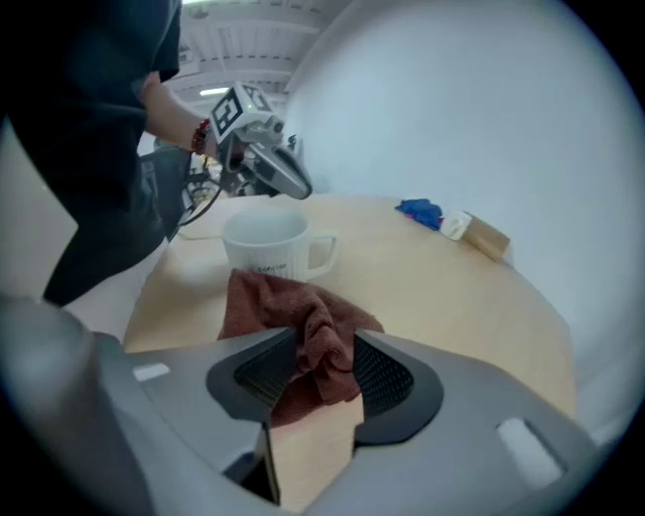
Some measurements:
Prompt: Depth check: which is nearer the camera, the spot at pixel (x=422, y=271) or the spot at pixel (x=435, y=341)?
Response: The spot at pixel (x=435, y=341)

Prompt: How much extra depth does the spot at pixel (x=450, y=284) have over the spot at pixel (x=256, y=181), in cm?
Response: 4.2 cm

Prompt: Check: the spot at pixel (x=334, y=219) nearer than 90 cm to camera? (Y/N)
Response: Y

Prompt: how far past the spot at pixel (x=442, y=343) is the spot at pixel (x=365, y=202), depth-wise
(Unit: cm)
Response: 46.9 cm

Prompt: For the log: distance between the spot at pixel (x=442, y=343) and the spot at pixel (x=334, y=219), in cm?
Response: 36.8 cm

